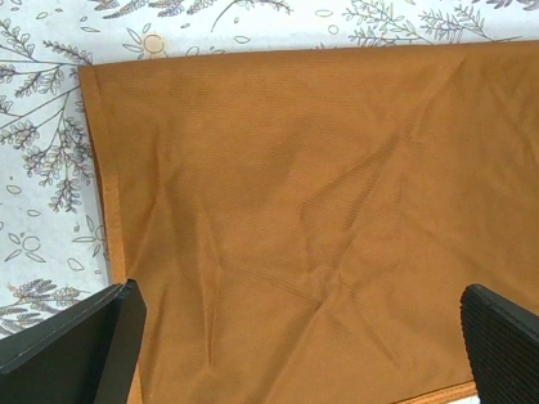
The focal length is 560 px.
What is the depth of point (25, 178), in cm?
28.4
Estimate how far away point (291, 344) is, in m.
0.336
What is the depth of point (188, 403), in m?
0.315
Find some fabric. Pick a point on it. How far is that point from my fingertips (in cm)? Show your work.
Where the fingertips would meet: at (298, 290), depth ~ 14.9 cm
Fabric: at (336, 183), depth ~ 34.4 cm
Ahead = object depth - fingertip depth = 34.4 - 14.9 = 19.5 cm
Right of the fingertips ~ 2.1 cm
Down from the fingertips ~ -4.2 cm
Straight-line distance = sqrt(ahead**2 + right**2 + down**2) = sqrt(19.5**2 + 2.1**2 + (-4.2)**2) = 20.1 cm
